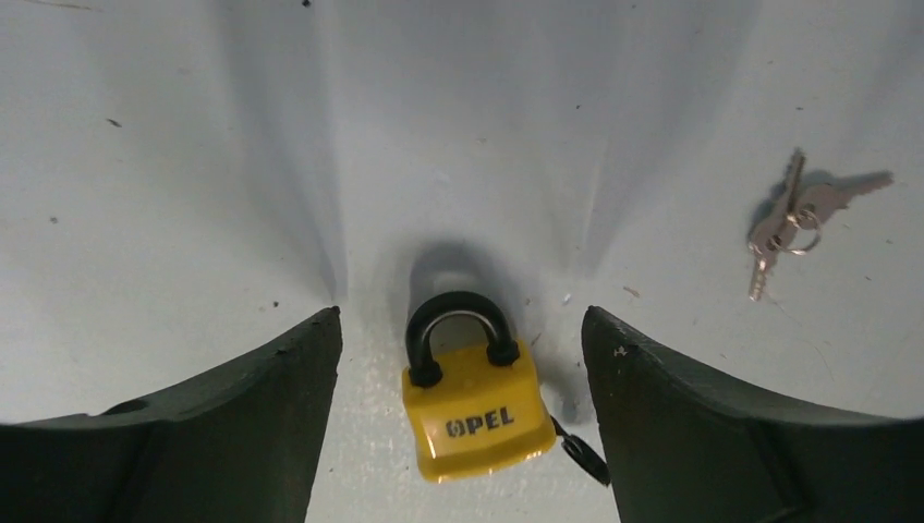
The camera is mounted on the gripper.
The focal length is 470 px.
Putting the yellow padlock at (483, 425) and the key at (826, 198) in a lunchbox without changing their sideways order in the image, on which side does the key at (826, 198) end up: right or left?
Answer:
right
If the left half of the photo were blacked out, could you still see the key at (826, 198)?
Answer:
yes
